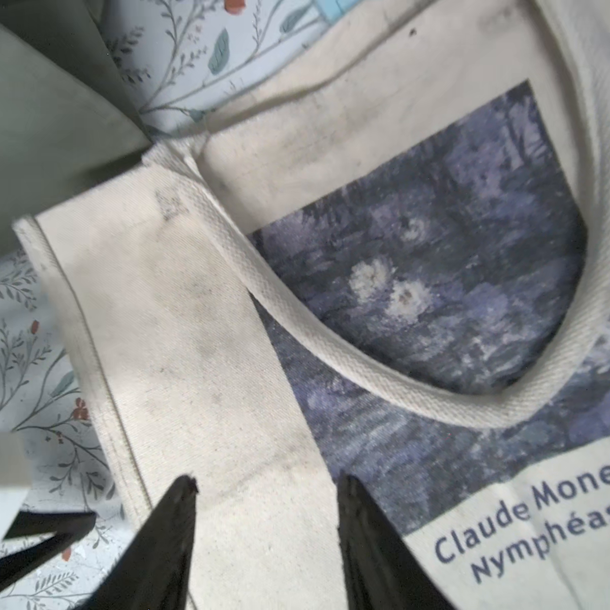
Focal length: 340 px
[INFO] gripper move to the bag at (337, 293) (L/R, U/D, F/B) (cm; use signs: + is right and up and forward): (+3.4, +0.9, +10.2)
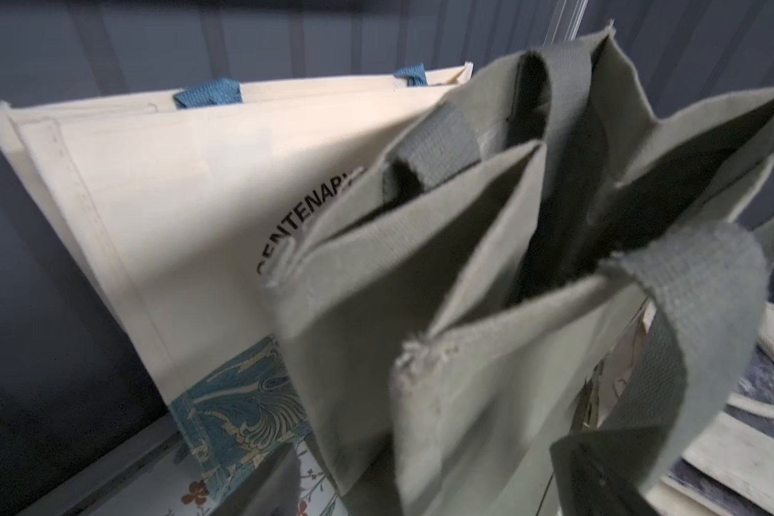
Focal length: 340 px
[INFO] gripper move to the bag at (179, 194) (L/R, U/D, F/B) (cm; positive means right and up and forward): (-13.0, +4.1, +10.8)
